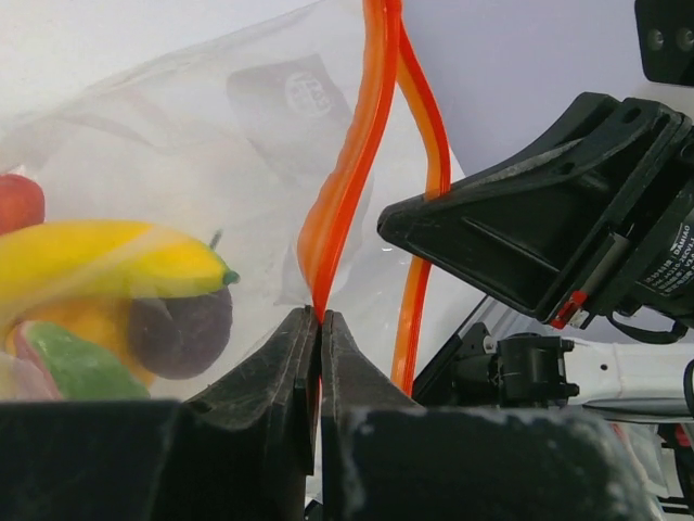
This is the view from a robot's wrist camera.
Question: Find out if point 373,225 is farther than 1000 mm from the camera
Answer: No

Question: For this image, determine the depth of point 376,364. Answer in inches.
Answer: About 21.0 in

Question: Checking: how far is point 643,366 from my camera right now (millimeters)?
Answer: About 476 mm

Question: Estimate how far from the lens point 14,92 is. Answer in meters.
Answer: About 0.361 m

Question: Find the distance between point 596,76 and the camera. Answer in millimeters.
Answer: About 628 mm

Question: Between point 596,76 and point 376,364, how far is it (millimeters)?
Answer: About 477 mm

